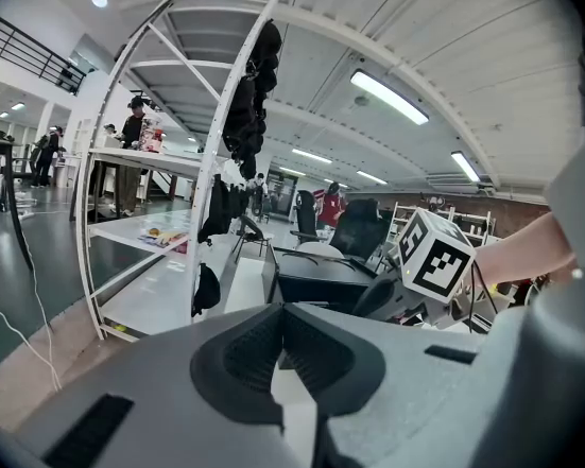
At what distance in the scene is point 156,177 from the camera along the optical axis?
3342mm

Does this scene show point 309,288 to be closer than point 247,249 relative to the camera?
Yes

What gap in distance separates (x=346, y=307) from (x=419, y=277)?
200 millimetres

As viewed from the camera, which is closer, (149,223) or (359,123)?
(149,223)

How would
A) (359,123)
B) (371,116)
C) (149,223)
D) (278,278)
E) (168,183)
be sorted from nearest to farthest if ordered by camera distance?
(278,278) < (149,223) < (371,116) < (359,123) < (168,183)

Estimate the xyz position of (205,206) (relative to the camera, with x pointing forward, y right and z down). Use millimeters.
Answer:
(496, -297, -93)

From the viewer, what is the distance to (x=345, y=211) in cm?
141.6

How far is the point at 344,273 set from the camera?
34.6cm

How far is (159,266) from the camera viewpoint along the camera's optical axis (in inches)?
50.19

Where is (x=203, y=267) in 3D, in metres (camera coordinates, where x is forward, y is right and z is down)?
(0.586, -0.358, 0.142)

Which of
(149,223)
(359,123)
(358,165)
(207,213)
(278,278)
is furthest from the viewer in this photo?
(358,165)

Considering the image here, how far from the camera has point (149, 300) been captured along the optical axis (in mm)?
875

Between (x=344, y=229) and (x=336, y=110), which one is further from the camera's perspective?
(x=336, y=110)

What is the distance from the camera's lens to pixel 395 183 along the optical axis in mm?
4554

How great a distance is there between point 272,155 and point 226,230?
4.455m

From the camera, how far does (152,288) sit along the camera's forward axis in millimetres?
995

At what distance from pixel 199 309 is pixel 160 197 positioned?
14.737 feet

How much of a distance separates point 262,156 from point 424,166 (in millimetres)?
4471

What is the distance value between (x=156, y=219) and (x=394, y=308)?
1141mm

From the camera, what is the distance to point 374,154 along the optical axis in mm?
3639

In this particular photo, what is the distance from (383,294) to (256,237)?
1959 mm

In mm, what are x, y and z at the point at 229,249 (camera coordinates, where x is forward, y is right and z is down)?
(2116, -865, 228)

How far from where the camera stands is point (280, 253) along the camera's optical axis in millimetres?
366
